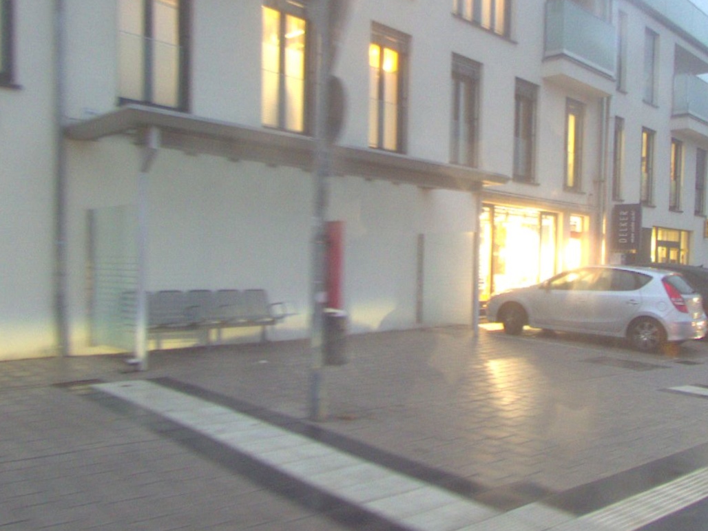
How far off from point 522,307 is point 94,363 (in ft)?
27.0

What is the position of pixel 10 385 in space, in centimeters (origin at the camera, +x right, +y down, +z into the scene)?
(-351, 118, 705)

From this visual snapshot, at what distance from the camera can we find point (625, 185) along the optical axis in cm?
2097

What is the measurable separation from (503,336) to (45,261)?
7.97 meters

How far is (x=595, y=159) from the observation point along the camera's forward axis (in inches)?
767

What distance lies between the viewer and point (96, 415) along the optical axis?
940 centimetres

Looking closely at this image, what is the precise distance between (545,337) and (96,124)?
855 cm

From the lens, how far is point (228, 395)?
6.71 metres

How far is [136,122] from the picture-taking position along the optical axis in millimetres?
8197

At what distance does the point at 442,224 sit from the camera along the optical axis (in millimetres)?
14727

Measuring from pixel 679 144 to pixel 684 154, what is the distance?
1.22 feet

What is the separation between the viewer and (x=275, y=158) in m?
9.68

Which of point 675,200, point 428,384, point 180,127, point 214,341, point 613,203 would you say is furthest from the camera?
point 675,200

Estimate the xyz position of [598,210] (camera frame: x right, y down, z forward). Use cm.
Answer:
(712, -154, 1973)

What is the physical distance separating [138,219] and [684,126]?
20413 mm

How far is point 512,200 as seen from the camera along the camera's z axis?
54.4 feet

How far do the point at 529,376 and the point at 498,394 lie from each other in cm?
146

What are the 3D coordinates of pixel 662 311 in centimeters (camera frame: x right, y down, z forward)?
(539, 77, 1178)

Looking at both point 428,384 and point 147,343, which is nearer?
point 428,384

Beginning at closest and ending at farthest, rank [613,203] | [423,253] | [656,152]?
[423,253] < [613,203] < [656,152]

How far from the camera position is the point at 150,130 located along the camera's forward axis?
8.20 metres

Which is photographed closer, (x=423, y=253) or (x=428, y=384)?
(x=428, y=384)
